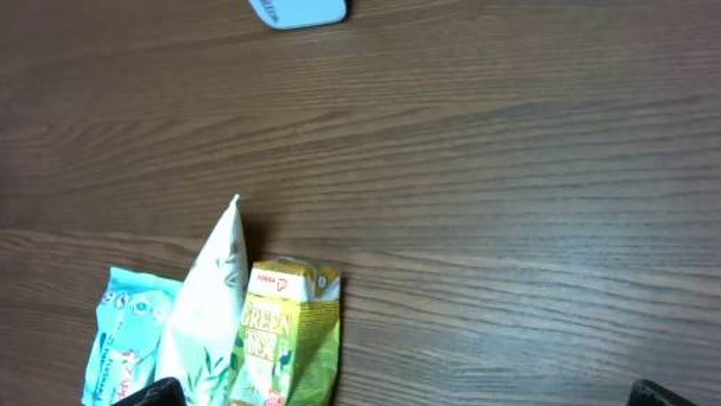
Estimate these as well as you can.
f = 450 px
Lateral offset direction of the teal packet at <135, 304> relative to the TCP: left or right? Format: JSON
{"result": "left"}

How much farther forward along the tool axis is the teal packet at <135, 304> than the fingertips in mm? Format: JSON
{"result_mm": 237}

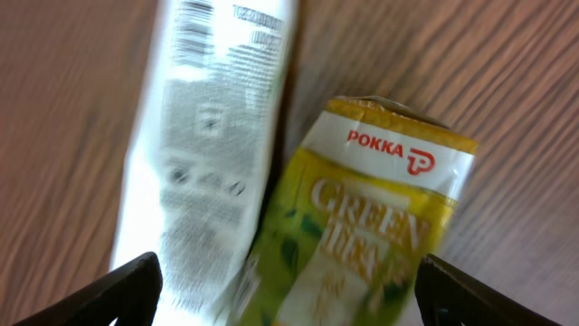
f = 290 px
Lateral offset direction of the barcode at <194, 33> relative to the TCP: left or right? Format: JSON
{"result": "left"}

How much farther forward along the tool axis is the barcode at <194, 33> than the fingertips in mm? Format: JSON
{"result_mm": 40}

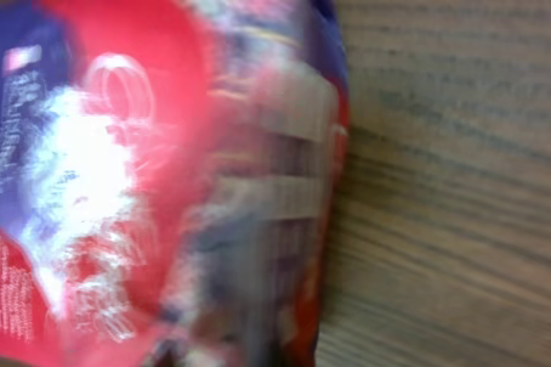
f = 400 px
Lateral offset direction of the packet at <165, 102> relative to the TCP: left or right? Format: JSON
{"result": "left"}

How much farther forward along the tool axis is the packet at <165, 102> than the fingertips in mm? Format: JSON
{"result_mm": 41}

